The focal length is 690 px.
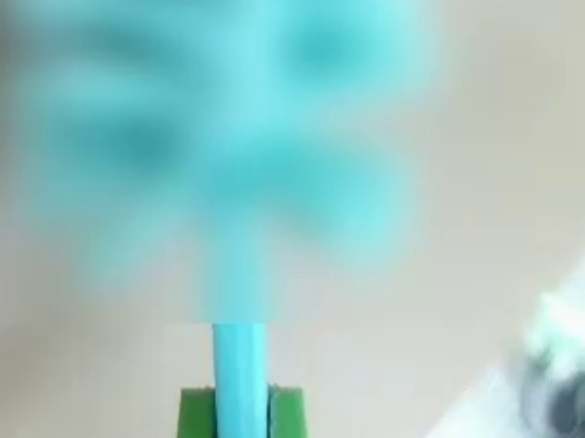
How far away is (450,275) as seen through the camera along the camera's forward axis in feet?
1.018

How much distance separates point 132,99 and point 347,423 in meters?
0.225

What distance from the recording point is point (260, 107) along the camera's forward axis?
0.118m

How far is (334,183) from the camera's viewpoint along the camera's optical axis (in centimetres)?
12.9

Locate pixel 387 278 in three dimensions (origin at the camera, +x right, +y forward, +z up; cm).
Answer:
(4.0, 28.6, -2.5)

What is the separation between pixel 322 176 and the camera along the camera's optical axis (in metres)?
0.128

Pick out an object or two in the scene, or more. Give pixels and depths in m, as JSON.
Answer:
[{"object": "thin teal handle", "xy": [241, 381], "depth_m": 0.124}]

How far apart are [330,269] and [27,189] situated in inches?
4.82

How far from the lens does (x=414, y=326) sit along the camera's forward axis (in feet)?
1.006

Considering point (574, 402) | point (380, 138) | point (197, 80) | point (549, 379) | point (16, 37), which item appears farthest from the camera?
point (574, 402)

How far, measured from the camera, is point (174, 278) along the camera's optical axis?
8.90 inches

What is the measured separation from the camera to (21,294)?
19.6 centimetres

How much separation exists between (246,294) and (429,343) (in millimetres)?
211

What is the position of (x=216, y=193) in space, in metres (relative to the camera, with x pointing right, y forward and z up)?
(-0.013, 0.120, 0.005)

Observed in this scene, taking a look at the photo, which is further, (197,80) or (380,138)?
(380,138)

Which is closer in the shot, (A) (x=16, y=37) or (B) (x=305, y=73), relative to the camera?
(B) (x=305, y=73)

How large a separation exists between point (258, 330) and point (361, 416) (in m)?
0.195

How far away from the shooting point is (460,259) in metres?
0.312
